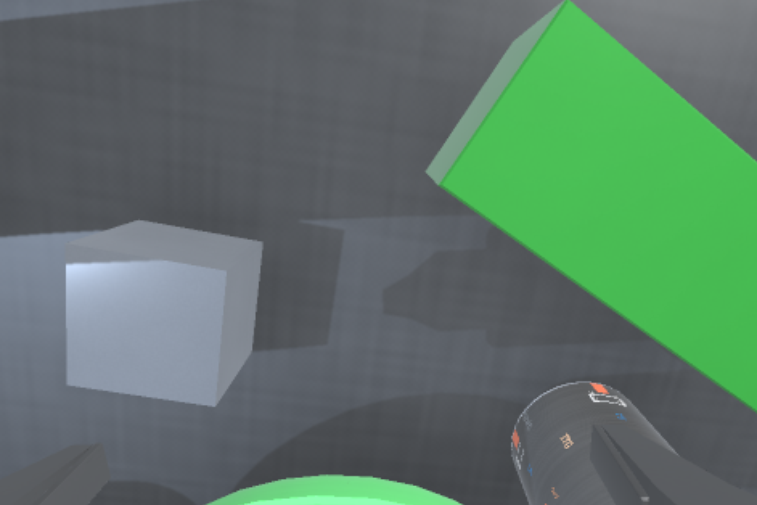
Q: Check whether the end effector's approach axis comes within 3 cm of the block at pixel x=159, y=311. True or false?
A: False
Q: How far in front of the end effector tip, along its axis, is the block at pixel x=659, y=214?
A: Approx. 3.6 cm
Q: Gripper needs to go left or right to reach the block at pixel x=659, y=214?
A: Right
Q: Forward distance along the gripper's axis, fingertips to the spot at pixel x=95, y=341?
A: Approx. 4.6 cm
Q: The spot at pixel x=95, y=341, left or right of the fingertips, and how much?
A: 7.7 cm left
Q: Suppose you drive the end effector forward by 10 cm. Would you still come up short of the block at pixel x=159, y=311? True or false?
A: False
